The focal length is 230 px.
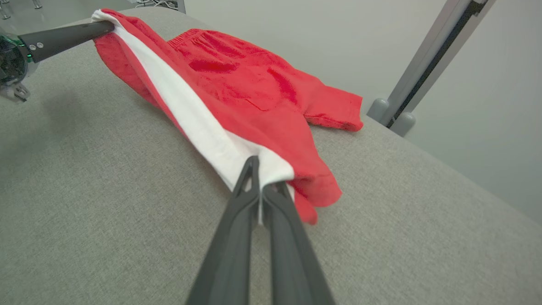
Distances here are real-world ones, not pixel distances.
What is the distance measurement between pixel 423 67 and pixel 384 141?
0.995 feet

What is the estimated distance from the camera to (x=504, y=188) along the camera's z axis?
1.597 ft

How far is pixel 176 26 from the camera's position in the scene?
46.6 centimetres

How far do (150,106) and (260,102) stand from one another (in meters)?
0.14

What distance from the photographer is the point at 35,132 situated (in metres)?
0.25

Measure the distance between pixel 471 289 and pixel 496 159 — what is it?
42.1 centimetres

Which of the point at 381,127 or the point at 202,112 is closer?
the point at 202,112

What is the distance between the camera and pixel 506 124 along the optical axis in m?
0.43

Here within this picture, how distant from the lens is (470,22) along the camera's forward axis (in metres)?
0.40

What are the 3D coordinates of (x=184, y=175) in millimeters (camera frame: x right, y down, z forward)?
(-89, 23, 228)

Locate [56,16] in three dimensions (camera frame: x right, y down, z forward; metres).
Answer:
(-1.533, -0.972, 1.468)

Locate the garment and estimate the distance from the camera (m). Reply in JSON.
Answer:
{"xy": [246, 84], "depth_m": 0.314}

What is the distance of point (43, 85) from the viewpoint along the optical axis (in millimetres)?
297

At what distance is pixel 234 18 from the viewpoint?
811 millimetres

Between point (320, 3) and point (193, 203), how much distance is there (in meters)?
0.59

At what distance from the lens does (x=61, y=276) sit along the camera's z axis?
0.17 meters

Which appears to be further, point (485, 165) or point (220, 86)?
point (485, 165)

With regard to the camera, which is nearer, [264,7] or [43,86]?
[43,86]
